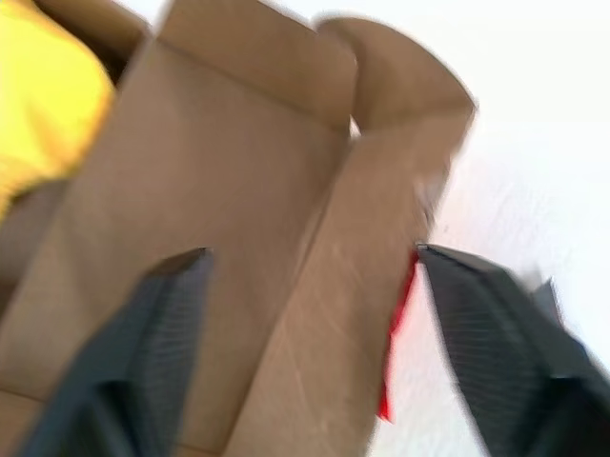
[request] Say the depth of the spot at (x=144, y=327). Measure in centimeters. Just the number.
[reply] 6.4
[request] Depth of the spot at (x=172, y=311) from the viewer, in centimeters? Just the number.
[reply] 7.1
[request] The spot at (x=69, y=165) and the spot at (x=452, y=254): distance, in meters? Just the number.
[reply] 0.144
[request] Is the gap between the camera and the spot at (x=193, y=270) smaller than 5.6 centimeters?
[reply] no
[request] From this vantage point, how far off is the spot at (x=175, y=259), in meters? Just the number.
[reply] 0.090
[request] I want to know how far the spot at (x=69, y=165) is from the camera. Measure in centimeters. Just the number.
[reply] 14.9
